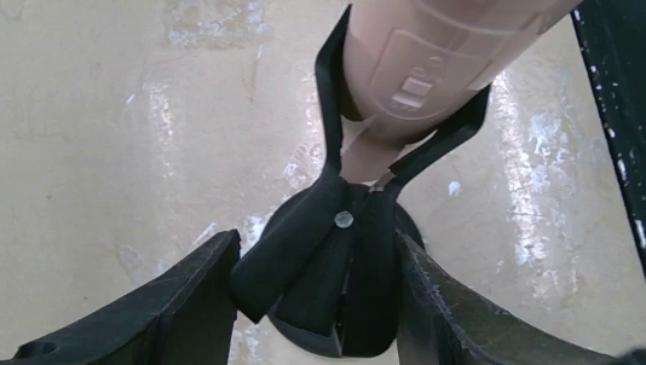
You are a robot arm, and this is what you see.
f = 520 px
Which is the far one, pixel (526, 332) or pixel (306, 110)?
Pixel (306, 110).

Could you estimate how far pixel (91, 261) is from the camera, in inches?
Approx. 14.0 inches.

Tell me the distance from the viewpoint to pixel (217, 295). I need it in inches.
Approx. 4.8 inches.

